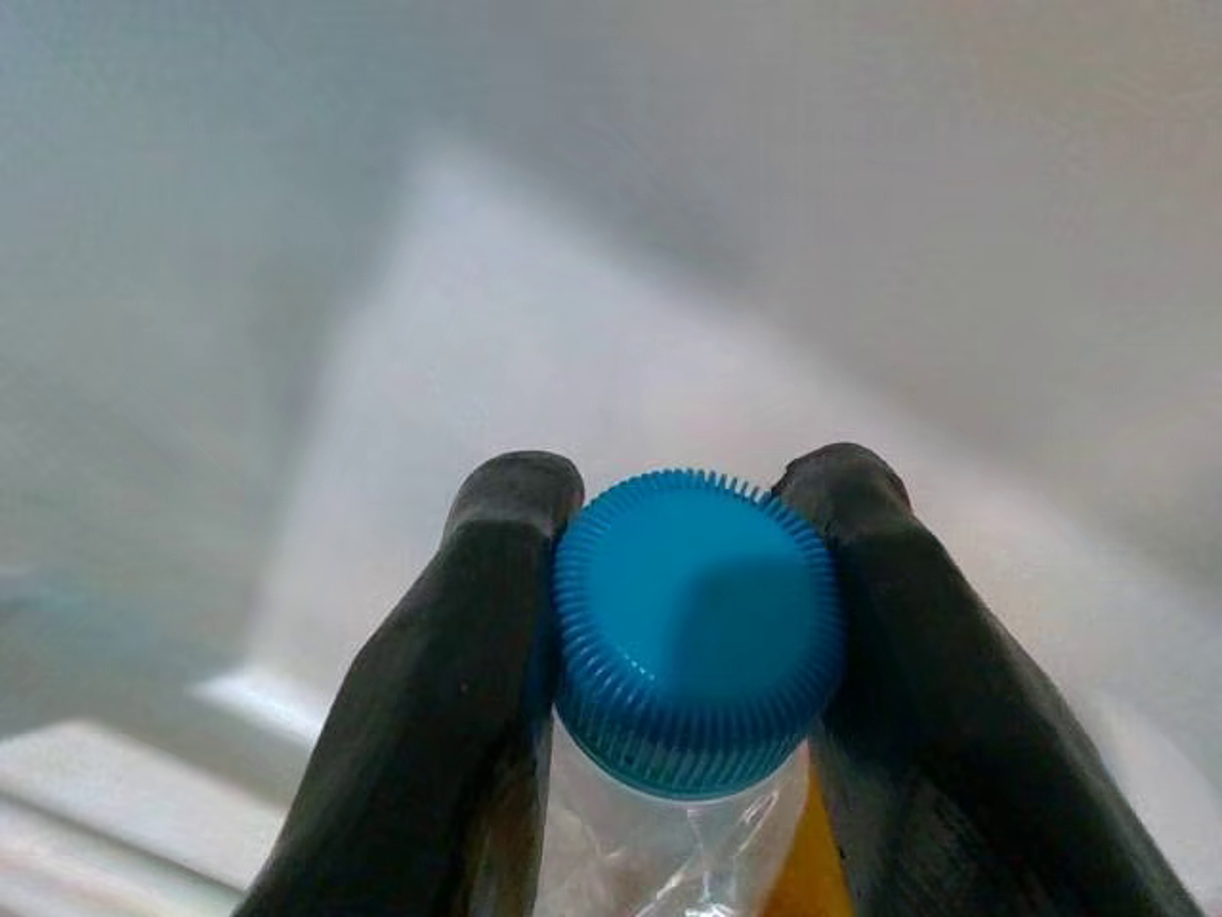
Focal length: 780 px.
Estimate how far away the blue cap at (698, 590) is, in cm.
7.7
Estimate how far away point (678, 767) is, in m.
0.070
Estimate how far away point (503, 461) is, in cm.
9.1
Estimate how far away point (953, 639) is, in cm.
6.4
